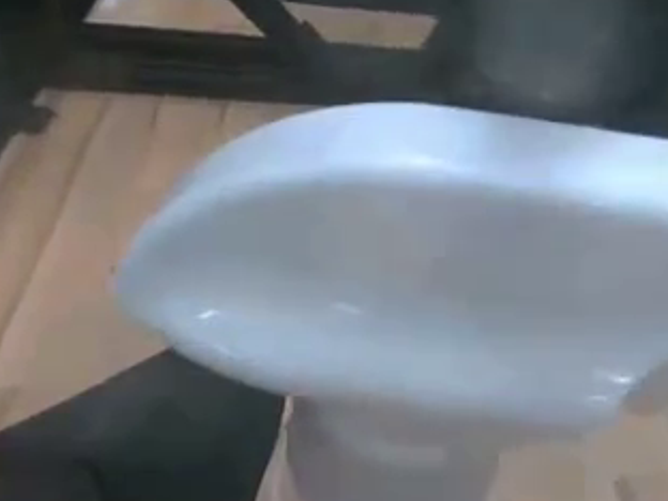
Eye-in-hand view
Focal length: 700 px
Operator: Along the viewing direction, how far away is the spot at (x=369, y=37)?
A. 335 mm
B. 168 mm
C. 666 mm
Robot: C.
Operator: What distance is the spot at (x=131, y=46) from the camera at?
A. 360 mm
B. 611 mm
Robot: B.
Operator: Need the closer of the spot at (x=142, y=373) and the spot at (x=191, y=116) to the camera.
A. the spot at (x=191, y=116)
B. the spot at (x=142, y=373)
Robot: B.
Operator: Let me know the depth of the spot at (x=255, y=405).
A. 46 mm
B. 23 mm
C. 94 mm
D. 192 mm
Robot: C.
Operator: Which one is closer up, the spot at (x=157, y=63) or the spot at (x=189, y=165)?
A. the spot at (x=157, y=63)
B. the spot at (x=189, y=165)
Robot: B.
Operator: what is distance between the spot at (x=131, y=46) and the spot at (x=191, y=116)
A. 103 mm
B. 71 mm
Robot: A.
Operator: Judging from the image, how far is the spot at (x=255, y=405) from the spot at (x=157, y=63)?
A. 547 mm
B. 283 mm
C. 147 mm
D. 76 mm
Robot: A.
